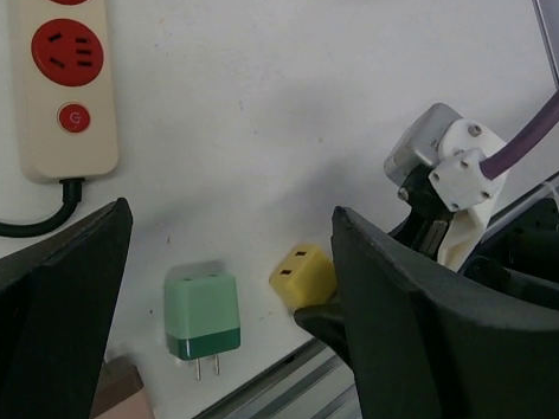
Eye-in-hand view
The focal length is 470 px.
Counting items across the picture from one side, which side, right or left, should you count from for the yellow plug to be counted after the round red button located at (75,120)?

left

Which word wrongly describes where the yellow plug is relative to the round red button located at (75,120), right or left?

left

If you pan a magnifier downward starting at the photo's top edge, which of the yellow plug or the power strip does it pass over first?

the power strip

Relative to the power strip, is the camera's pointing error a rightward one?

yes

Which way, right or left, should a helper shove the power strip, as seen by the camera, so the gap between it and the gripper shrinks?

right

